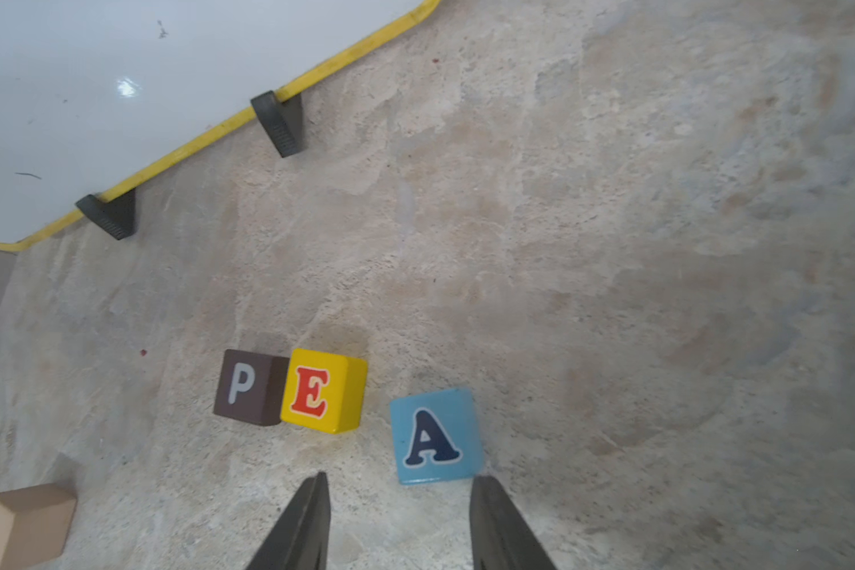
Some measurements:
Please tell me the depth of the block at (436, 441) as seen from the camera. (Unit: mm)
141

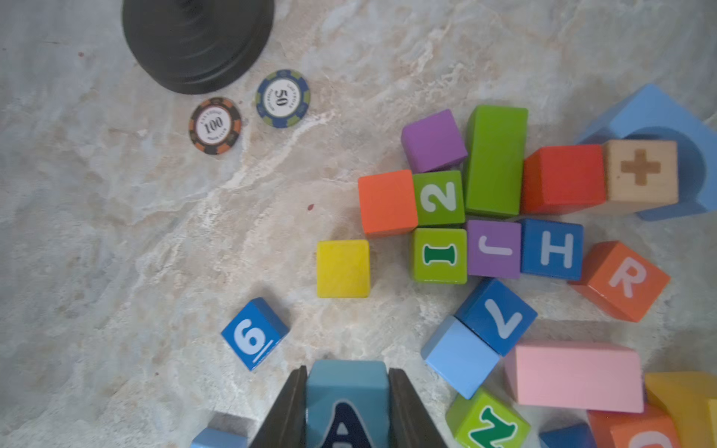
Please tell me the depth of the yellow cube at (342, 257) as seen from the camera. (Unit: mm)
141

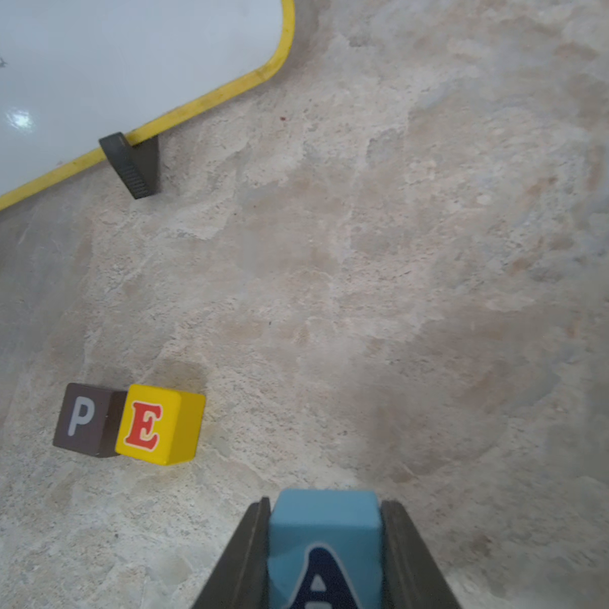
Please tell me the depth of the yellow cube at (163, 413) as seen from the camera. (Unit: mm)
155

